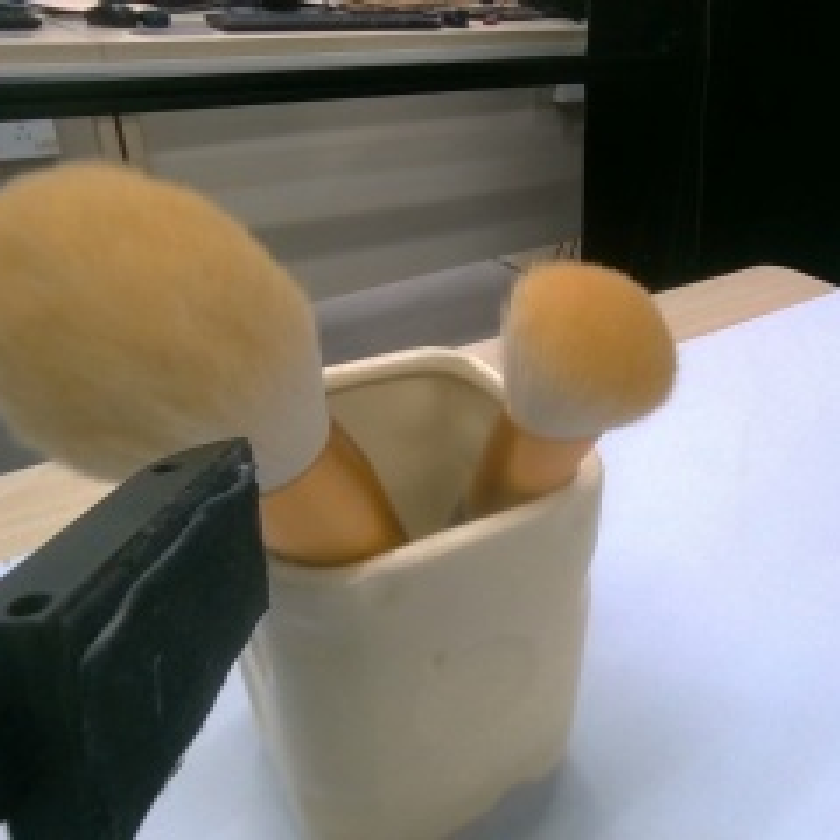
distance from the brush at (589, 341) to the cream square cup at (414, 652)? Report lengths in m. 0.079 m or so.
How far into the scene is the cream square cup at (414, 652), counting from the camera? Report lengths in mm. Roughly 161 mm from the viewpoint.
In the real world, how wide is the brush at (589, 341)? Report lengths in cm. It's about 2.6 cm across.
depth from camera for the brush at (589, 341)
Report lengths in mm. The depth is 125 mm.
